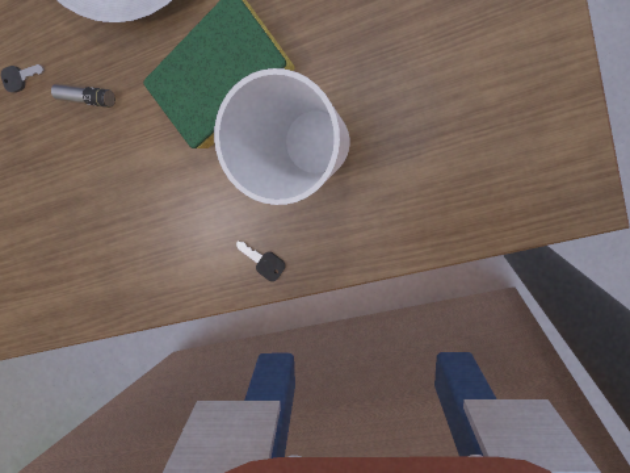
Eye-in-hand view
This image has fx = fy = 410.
[request] Is the battery at pixel (83, 95) more distant from the camera than 81 centimetres?
[reply] No
[request] Can you tell me which is farther away, the point at (435, 329) or the key at pixel (264, 262)?
[reply] The point at (435, 329) is deeper.
[request] What's the range from the camera to the sponge at pixel (213, 68)?
[reply] About 30.2 centimetres from the camera.
[request] the depth at the cup at pixel (278, 137)?
[reply] I'd estimate 30.7 centimetres.
